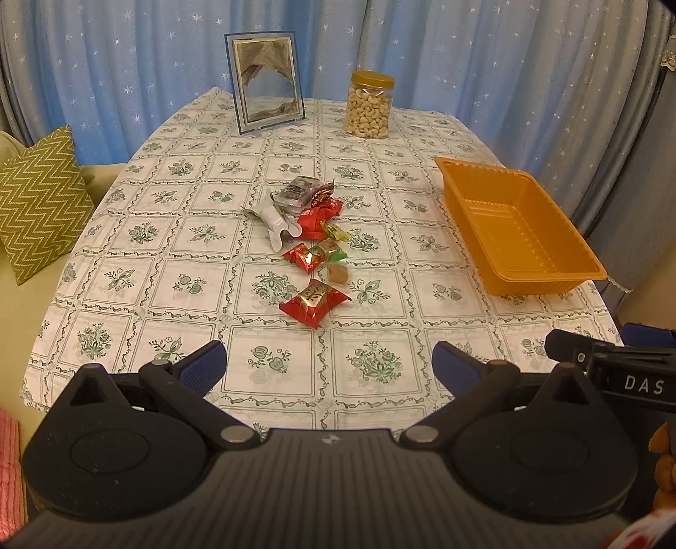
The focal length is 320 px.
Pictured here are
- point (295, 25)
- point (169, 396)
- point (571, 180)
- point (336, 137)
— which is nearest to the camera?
point (169, 396)

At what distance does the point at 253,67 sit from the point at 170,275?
46.3 cm

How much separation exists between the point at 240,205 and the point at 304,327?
226mm

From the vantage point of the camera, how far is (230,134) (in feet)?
1.99

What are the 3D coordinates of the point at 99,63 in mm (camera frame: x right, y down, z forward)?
(-780, -693, 683)

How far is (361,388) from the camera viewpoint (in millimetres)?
275

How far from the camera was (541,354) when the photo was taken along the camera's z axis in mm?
306

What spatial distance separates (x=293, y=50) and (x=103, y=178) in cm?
73.5

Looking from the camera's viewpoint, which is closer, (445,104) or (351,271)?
(351,271)

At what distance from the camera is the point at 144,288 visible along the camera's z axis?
32.7 cm

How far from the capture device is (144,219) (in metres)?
0.41

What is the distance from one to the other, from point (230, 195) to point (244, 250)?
0.422 ft

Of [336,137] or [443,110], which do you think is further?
[443,110]

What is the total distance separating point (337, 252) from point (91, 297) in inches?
12.45

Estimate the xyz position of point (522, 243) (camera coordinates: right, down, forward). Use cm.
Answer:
(31.7, -3.9, 45.0)

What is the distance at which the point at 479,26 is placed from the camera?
70.6 cm

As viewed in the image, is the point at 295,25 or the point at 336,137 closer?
the point at 336,137

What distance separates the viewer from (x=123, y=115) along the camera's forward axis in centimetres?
82.1

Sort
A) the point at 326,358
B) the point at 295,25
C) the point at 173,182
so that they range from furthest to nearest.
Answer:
the point at 295,25
the point at 173,182
the point at 326,358

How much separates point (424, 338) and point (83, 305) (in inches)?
15.76

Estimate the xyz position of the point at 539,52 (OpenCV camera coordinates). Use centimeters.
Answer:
(69.9, -71.5, 69.0)

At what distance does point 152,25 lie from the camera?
623 millimetres

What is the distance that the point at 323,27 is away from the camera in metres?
0.68
